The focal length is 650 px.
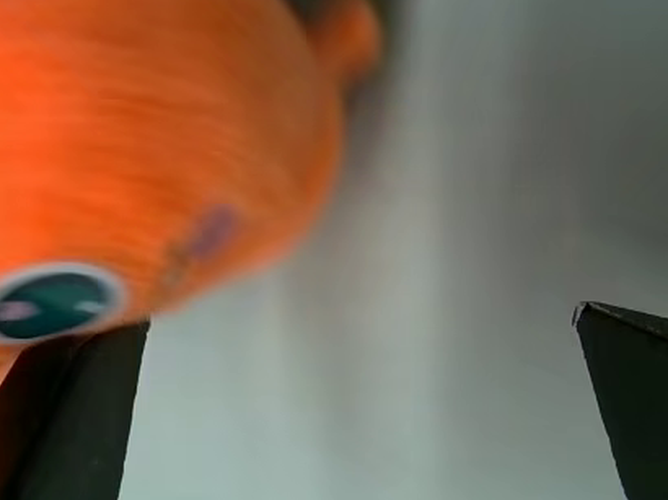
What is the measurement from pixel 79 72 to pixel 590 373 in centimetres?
8.5

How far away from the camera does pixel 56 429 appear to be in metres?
0.06

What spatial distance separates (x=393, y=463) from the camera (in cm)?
14.9

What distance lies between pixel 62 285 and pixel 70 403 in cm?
1.4

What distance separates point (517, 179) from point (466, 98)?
0.058ft

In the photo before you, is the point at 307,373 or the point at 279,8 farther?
the point at 307,373

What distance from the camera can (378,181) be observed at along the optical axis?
13.5cm

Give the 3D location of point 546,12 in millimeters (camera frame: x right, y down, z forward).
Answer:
(35, -40, 112)

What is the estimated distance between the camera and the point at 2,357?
75mm

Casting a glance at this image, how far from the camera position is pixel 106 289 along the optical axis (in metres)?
0.07

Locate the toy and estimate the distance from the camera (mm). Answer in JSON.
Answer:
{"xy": [30, 135], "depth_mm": 66}

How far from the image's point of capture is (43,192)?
2.66 inches

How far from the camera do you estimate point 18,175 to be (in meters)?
0.07

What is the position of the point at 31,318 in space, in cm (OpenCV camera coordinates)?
(-3.5, 0.8, 7.2)

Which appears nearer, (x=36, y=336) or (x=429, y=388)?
(x=36, y=336)

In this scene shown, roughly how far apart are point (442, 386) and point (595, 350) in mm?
43

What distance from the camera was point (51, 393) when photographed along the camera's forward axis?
67 millimetres

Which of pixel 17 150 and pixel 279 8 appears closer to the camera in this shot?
pixel 17 150
